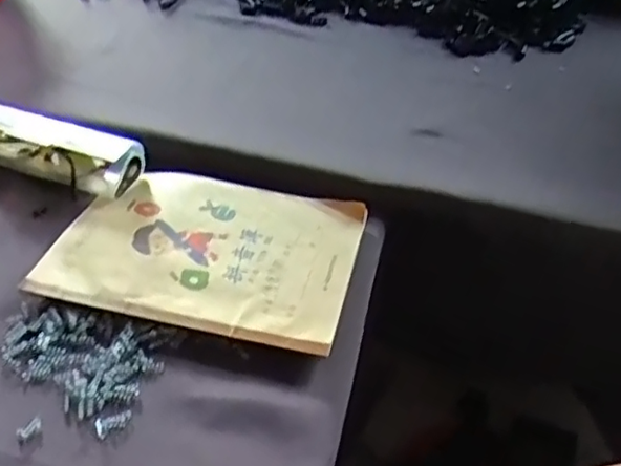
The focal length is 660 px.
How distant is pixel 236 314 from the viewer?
43.6 centimetres

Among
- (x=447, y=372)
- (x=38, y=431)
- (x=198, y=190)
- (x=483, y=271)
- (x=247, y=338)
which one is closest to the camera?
(x=38, y=431)

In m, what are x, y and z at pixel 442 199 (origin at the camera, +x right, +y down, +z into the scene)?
(0.107, -0.027, 0.529)

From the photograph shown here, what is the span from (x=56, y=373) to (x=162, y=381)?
64 millimetres

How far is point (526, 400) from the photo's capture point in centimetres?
73.1

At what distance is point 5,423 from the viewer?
383mm

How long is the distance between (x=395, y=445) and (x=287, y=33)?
51.4cm

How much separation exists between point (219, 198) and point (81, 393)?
18.2 centimetres

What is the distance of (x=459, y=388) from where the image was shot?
2.453 ft

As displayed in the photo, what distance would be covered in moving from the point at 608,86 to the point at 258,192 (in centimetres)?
52.7

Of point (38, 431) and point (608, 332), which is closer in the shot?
point (38, 431)

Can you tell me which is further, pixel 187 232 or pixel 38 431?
pixel 187 232

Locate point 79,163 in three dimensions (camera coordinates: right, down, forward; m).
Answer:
(-0.182, -0.055, 0.525)

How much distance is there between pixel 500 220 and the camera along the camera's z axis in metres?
0.531

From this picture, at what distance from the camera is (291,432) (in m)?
0.387

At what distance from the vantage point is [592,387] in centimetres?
68.9

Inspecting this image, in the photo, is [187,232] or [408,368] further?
[408,368]

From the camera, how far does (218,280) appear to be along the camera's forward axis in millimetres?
460

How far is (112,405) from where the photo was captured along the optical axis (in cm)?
39.1

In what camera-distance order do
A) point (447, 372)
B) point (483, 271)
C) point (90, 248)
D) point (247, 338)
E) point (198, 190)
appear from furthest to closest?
point (447, 372), point (483, 271), point (198, 190), point (90, 248), point (247, 338)

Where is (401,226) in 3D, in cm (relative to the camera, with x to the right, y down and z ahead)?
(8.1, -0.6, 58.2)

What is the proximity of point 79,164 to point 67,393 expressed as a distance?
201mm
